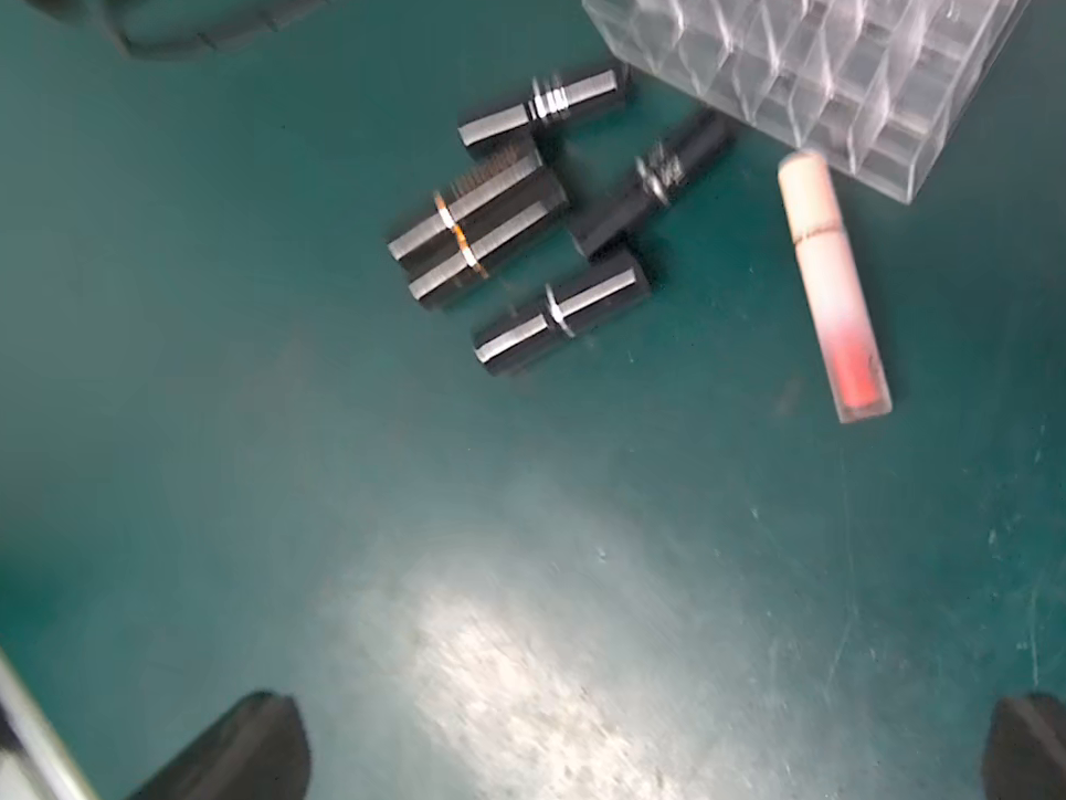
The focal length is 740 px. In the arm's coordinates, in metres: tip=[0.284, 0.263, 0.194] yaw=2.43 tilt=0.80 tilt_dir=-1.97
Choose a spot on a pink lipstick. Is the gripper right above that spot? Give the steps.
Pink lipstick: at (832, 279)
Spot straight below the gripper: (789, 621)
Error right in the image ≈ 0.023 m
Error up in the image ≈ 0.110 m
Image right, in the arm's axes = (cos(yaw), sin(yaw)) = (cos(2.43), sin(2.43)) = (-0.757, 0.653)
Image up, in the arm's axes = (-sin(yaw), cos(yaw)) = (-0.653, -0.757)
Move = error right * image right + error up * image up = 0.023 * (-0.757, 0.653) + 0.110 * (-0.653, -0.757) = (-0.089, -0.068) m
Target = tip + move = (0.284, 0.263) + (-0.089, -0.068) = (0.195, 0.195) m
Length of the move = sqrt((-0.089)^2 + (-0.068)^2) = 0.112 m
Lined up (within 0.02 m)? 0.112 >= 0.02, so no
